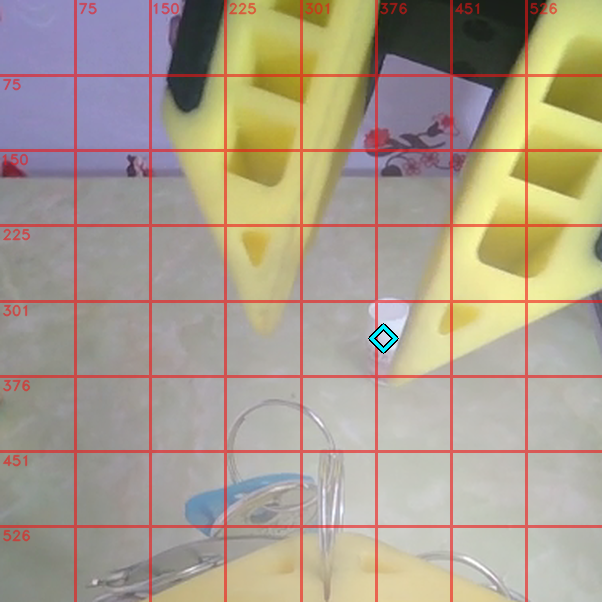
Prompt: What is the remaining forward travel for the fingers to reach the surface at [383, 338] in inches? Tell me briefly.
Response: 10.4 inches from the fingertips.

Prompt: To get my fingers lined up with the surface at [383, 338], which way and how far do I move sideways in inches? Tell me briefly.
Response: Looks like 1.3 inches right.

